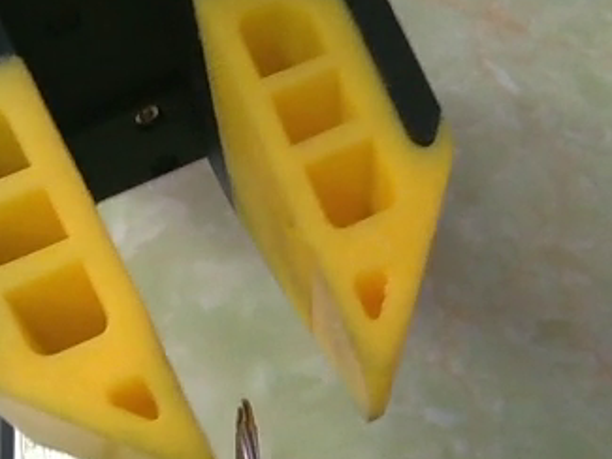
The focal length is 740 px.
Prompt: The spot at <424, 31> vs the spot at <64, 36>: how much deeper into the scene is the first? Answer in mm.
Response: 312

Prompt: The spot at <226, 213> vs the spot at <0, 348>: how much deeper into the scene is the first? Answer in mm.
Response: 285

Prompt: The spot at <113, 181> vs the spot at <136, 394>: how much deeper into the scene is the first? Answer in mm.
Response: 63

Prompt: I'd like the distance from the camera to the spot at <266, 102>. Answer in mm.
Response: 102

